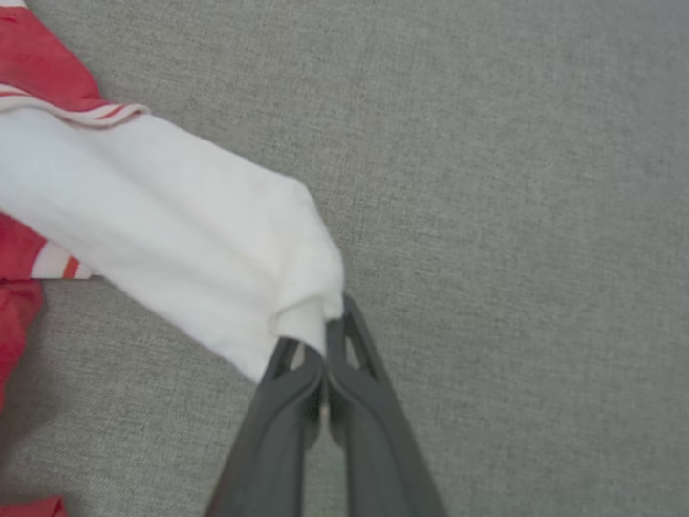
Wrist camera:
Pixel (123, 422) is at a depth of 15cm.
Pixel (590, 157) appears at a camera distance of 20cm.
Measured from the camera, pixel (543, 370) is 17cm away.
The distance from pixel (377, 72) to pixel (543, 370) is 14cm.
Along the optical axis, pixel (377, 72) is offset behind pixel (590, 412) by 3cm.
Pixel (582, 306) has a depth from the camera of 18cm.
